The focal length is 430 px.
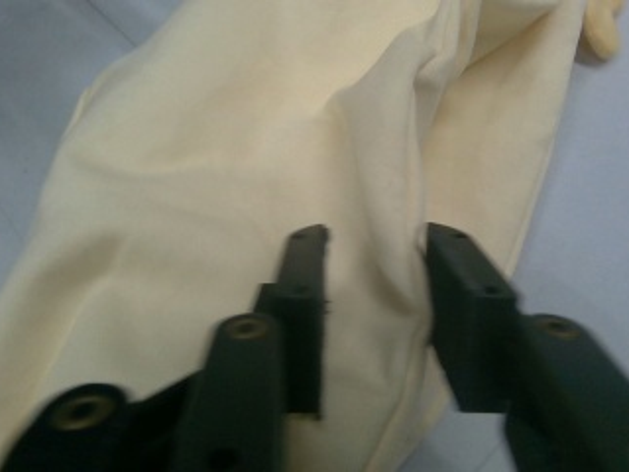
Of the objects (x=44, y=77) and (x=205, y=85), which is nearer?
(x=205, y=85)

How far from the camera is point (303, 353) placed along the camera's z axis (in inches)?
3.03

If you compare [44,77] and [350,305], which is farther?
[44,77]

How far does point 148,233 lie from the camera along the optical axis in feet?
0.436

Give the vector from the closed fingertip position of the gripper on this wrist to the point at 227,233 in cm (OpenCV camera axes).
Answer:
(-4.1, -0.7, 2.1)

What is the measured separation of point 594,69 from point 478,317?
6.40 inches

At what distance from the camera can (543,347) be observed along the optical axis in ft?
0.205

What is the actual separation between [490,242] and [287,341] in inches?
3.66

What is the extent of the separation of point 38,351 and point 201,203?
0.064 metres

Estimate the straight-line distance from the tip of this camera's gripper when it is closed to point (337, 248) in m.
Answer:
0.009

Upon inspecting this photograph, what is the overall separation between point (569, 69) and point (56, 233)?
191 mm

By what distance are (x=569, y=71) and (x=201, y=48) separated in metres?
0.144

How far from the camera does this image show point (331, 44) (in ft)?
0.556

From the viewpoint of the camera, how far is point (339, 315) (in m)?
0.097

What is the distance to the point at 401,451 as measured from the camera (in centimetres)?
11.4

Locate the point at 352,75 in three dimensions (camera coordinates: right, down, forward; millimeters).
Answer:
(15, -61, 163)

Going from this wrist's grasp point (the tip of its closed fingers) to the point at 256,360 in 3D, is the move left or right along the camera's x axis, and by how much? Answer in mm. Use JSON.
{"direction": "left", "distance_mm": 23}

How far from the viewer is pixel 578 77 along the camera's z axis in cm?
17.5

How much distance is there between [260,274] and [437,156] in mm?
80

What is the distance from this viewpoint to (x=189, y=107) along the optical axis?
16.2cm

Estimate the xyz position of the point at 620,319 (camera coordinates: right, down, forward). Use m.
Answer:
(0.099, 0.027, 0.133)

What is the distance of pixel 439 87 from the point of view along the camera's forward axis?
0.420 feet

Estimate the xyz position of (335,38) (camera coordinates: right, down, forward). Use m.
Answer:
(0.008, -0.079, 0.170)

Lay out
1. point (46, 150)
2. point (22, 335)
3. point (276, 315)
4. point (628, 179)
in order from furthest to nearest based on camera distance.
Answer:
point (46, 150) > point (628, 179) > point (22, 335) > point (276, 315)

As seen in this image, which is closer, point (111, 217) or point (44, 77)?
point (111, 217)

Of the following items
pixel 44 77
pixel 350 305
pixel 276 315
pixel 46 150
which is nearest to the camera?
pixel 276 315

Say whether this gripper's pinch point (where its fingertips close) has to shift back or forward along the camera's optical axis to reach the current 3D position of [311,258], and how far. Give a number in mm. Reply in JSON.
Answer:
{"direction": "back", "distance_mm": 21}
